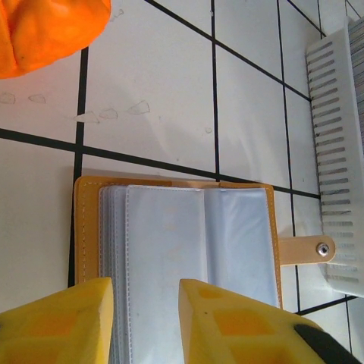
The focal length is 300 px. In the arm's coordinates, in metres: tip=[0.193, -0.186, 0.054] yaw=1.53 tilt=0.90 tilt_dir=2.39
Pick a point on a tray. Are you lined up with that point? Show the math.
Tray: at (343, 152)
Spot straight below the gripper: (79, 278)
Offset right in the image ~ 0.245 m
Offset up in the image ~ 0.094 m
Image right, in the arm's axes = (cos(yaw), sin(yaw)) = (cos(1.53), sin(1.53)) = (0.041, 0.999)
Image up, in the arm's axes = (-sin(yaw), cos(yaw)) = (-0.999, 0.041)
Move = offset right * image right + offset up * image up = 0.245 * (0.041, 0.999) + 0.094 * (-0.999, 0.041) = (-0.084, 0.249) m
Target = tip + move = (0.193, -0.186) + (-0.084, 0.249) = (0.109, 0.063) m
Length of the move = sqrt((-0.084)**2 + 0.249**2) = 0.263 m
Lined up (within 0.02 m)? 0.263 >= 0.02, so no
